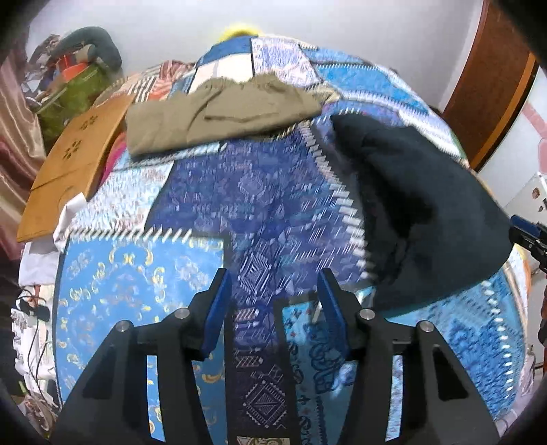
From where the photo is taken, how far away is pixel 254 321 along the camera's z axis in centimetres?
14.5

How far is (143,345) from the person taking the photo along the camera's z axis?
2.38 inches

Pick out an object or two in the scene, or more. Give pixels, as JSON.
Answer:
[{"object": "brown cardboard box", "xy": [72, 161]}]

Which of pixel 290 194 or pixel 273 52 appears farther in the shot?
pixel 273 52

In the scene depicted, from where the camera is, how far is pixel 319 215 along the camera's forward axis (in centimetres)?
18.5

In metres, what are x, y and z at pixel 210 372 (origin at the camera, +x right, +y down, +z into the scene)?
(-0.048, 0.113, 0.123)

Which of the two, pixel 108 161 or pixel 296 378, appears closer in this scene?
pixel 296 378

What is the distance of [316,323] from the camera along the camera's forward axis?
5.02 inches

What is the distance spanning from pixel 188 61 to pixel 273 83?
123.6 cm

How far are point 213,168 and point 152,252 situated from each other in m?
0.131

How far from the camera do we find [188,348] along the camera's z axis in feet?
0.204

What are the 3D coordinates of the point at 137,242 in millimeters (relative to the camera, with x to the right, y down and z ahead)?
(-134, 21, 174)

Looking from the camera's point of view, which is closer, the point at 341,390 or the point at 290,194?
the point at 341,390

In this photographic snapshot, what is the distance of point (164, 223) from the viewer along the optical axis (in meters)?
0.192

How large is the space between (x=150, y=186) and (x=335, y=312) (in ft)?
0.814

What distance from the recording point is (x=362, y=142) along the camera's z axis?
0.619 feet

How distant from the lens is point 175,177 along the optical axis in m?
0.246

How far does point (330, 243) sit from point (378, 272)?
0.151ft
